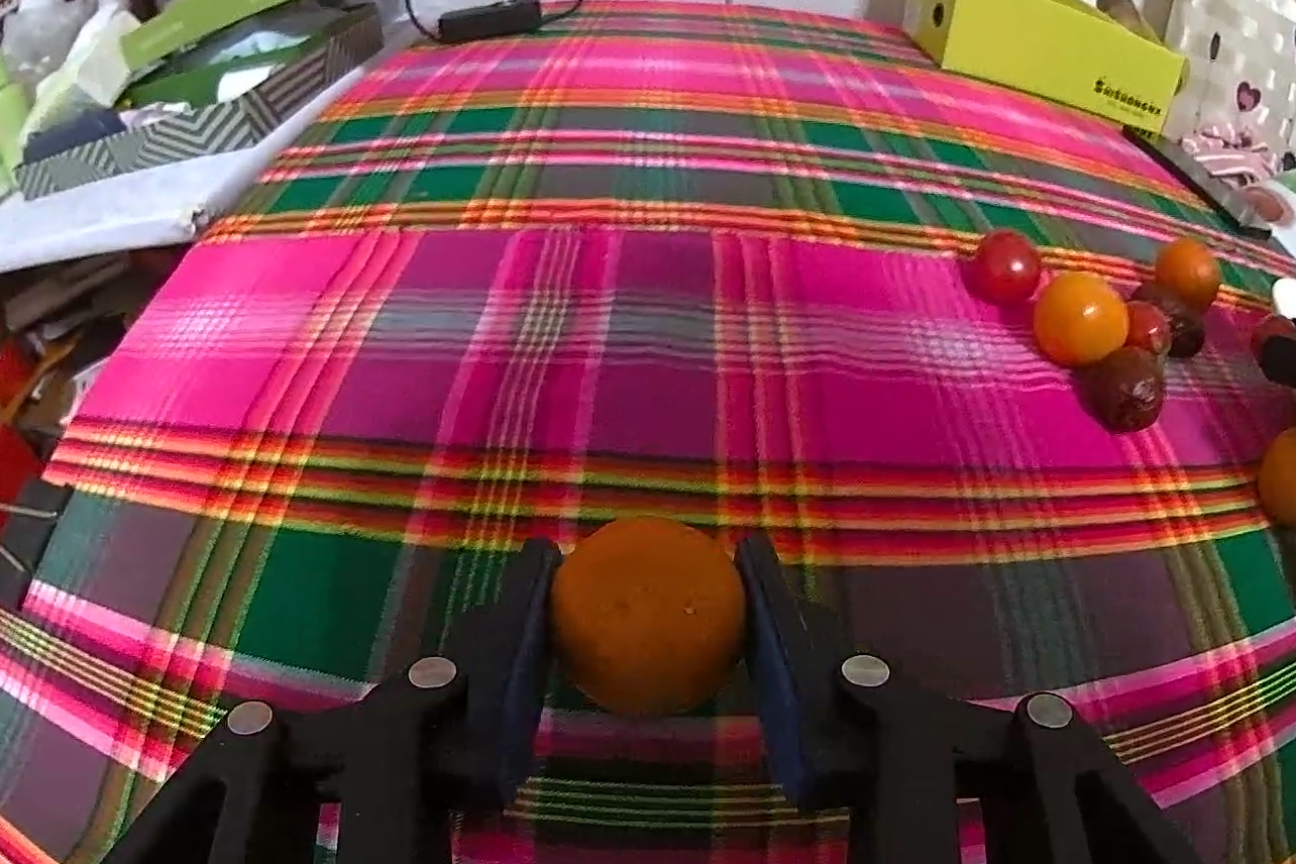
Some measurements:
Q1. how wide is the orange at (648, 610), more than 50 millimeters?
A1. no

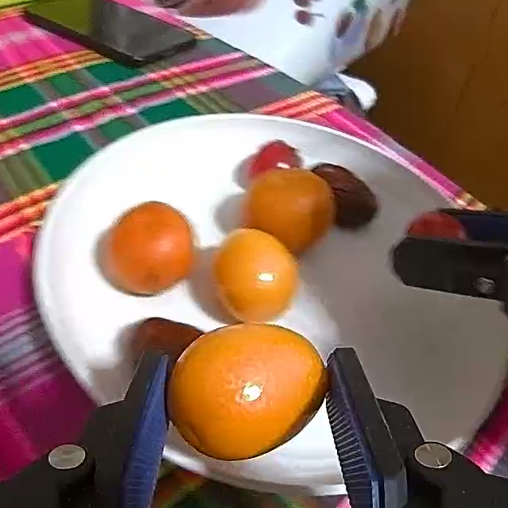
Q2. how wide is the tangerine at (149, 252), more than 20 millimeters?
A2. yes

